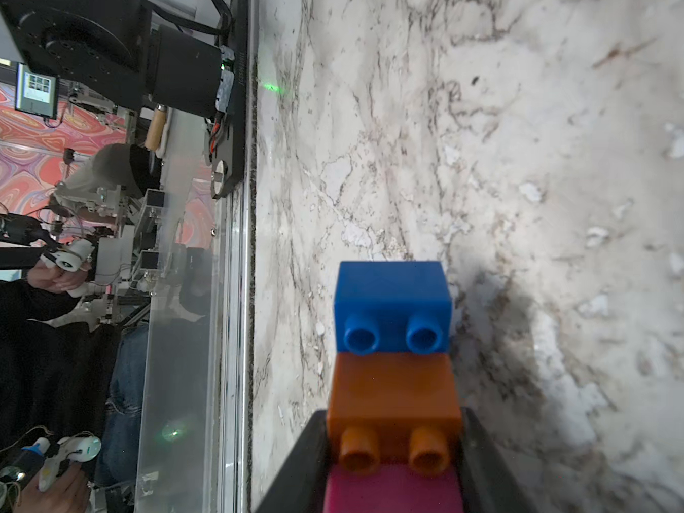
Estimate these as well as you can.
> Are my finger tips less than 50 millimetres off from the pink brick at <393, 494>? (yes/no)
yes
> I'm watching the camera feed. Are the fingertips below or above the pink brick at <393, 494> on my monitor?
above
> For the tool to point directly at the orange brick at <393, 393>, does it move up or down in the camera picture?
up
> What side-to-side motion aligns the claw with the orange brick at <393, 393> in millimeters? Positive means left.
-2
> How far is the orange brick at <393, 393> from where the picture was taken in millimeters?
85
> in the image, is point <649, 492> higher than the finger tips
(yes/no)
no
